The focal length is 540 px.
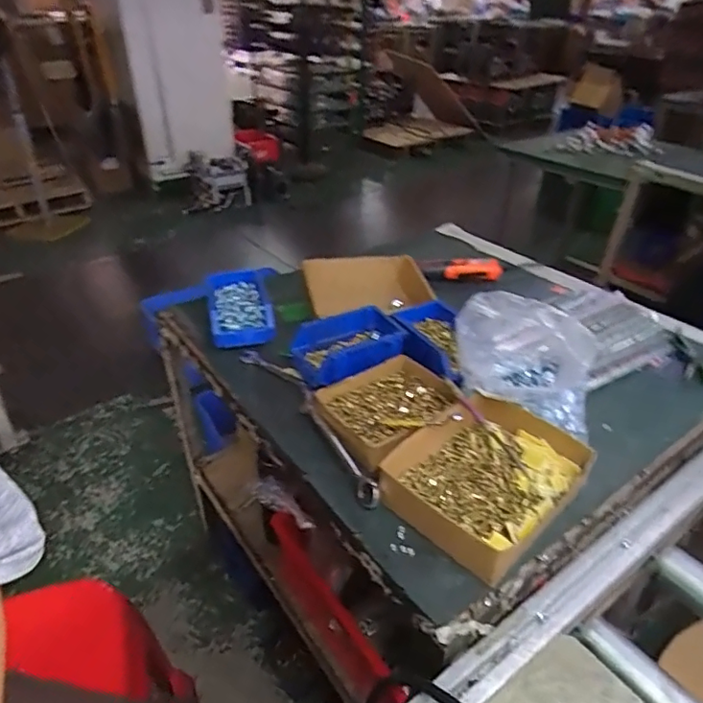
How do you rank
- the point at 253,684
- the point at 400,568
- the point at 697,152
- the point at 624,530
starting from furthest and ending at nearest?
the point at 697,152
the point at 253,684
the point at 624,530
the point at 400,568

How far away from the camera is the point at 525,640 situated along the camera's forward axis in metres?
0.55

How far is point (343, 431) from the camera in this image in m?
0.72

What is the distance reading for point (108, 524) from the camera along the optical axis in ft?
5.10

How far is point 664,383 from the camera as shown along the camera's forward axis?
2.883 ft

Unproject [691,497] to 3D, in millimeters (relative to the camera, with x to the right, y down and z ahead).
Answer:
(430, 184, 693)

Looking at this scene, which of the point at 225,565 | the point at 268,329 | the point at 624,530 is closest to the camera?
the point at 624,530

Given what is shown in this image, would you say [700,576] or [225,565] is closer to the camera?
[700,576]

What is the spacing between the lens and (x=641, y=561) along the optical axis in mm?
638

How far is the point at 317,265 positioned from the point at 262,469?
43.8 centimetres

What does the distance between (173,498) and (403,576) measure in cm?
125.2

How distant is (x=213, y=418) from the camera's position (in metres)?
1.46

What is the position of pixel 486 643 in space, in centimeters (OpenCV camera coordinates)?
(13.3, 28.7, 54.0)

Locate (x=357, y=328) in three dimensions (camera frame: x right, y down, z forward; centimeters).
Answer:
(0.9, -3.8, 88.5)

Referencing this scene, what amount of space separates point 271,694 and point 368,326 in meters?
0.86

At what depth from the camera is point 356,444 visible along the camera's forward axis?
2.296 feet

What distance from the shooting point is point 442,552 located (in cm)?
59.3

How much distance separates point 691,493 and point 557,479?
200mm

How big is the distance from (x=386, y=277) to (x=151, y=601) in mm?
978

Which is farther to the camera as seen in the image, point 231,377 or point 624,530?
point 231,377

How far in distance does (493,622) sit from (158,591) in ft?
3.55

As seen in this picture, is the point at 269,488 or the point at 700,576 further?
the point at 269,488

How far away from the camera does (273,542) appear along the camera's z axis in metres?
1.05
